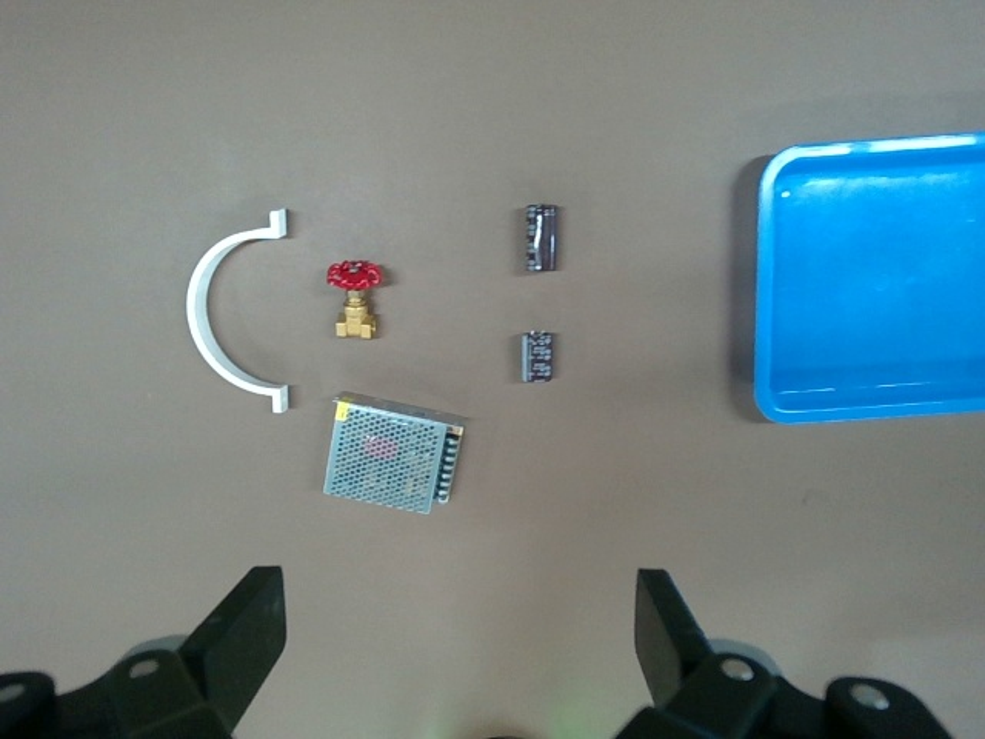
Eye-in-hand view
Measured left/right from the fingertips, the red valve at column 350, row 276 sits 13 centimeters left.
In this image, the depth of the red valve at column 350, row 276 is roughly 56 centimeters.
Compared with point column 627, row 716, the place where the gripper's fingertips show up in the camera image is higher.
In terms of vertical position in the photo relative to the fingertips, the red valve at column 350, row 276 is further up.
